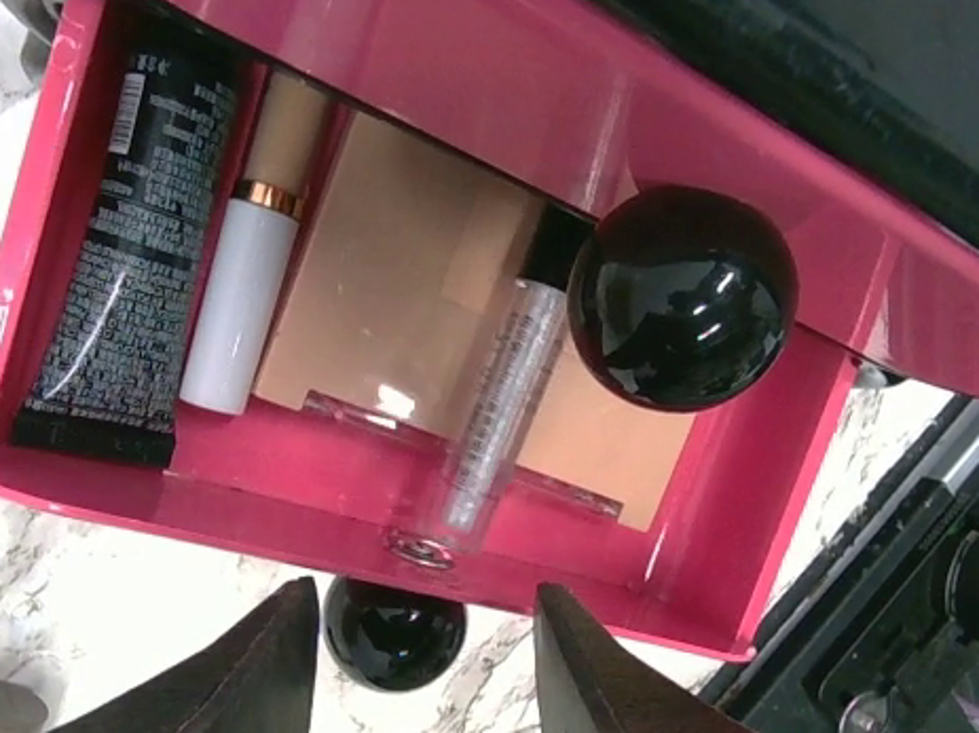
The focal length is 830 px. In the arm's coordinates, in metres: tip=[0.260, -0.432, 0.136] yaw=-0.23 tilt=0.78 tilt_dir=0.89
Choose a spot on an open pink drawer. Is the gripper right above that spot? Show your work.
Open pink drawer: at (311, 516)
Spot straight below the gripper: (390, 569)
Error right in the image: about -0.012 m
Error up in the image: about 0.008 m
Image right, in the arm's axes = (cos(yaw), sin(yaw)) = (cos(-0.23), sin(-0.23)) = (0.974, -0.228)
Image up, in the arm's axes = (-sin(yaw), cos(yaw)) = (0.228, 0.974)
Move = error right * image right + error up * image up = -0.012 * (0.974, -0.228) + 0.008 * (0.228, 0.974) = (-0.010, 0.011) m
Goal = tip + move = (0.260, -0.432) + (-0.010, 0.011) = (0.250, -0.421) m
Distance to move = sqrt((-0.010)^2 + 0.011^2) = 0.015 m
Lined up (within 0.02 m)? 0.015 < 0.02, so yes
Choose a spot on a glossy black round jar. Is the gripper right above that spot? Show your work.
Glossy black round jar: at (684, 298)
Spot straight below the gripper: (390, 569)
Error right in the image: about 0.018 m
Error up in the image: about 0.051 m
Image right, in the arm's axes = (cos(yaw), sin(yaw)) = (cos(-0.23), sin(-0.23)) = (0.974, -0.228)
Image up, in the arm's axes = (-sin(yaw), cos(yaw)) = (0.228, 0.974)
Move = error right * image right + error up * image up = 0.018 * (0.974, -0.228) + 0.051 * (0.228, 0.974) = (0.029, 0.046) m
Goal = tip + move = (0.260, -0.432) + (0.029, 0.046) = (0.289, -0.386) m
Distance to move = sqrt(0.029^2 + 0.046^2) = 0.054 m
Lined up (within 0.02 m)? 0.054 >= 0.02, so no
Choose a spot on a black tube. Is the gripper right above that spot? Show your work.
Black tube: at (130, 254)
Spot straight below the gripper: (390, 569)
Error right in the image: about -0.045 m
Error up in the image: about 0.060 m
Image right, in the arm's axes = (cos(yaw), sin(yaw)) = (cos(-0.23), sin(-0.23)) = (0.974, -0.228)
Image up, in the arm's axes = (-sin(yaw), cos(yaw)) = (0.228, 0.974)
Move = error right * image right + error up * image up = -0.045 * (0.974, -0.228) + 0.060 * (0.228, 0.974) = (-0.030, 0.069) m
Goal = tip + move = (0.260, -0.432) + (-0.030, 0.069) = (0.230, -0.363) m
Distance to move = sqrt((-0.030)^2 + 0.069^2) = 0.075 m
Lined up (within 0.02 m)? 0.075 >= 0.02, so no
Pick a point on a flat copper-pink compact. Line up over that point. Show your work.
Flat copper-pink compact: at (396, 273)
Spot straight below the gripper: (390, 569)
Error right in the image: about 0.005 m
Error up in the image: about 0.059 m
Image right, in the arm's axes = (cos(yaw), sin(yaw)) = (cos(-0.23), sin(-0.23)) = (0.974, -0.228)
Image up, in the arm's axes = (-sin(yaw), cos(yaw)) = (0.228, 0.974)
Move = error right * image right + error up * image up = 0.005 * (0.974, -0.228) + 0.059 * (0.228, 0.974) = (0.018, 0.056) m
Goal = tip + move = (0.260, -0.432) + (0.018, 0.056) = (0.278, -0.376) m
Distance to move = sqrt(0.018^2 + 0.056^2) = 0.059 m
Lined up before the move (within 0.02 m)? 0.059 >= 0.02, so no
